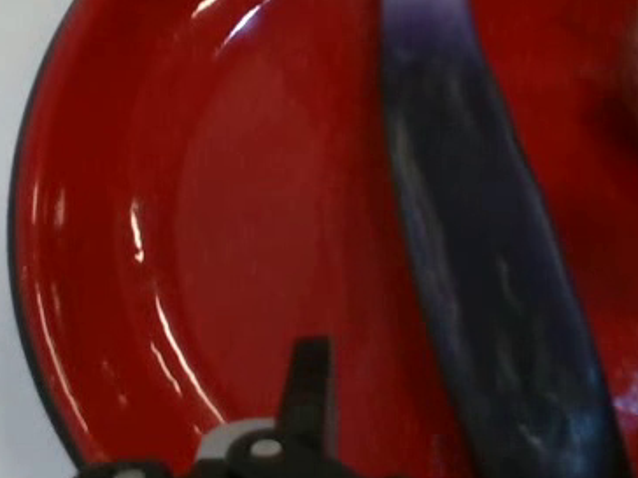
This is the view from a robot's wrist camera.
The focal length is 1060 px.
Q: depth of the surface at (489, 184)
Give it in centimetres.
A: Roughly 25.7 centimetres.
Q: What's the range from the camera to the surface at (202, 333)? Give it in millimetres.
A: Roughly 301 millimetres.
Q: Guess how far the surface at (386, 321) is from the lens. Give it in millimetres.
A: Roughly 293 millimetres.
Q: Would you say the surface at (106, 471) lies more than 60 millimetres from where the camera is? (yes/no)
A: Yes.
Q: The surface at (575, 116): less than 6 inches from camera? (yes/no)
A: No.
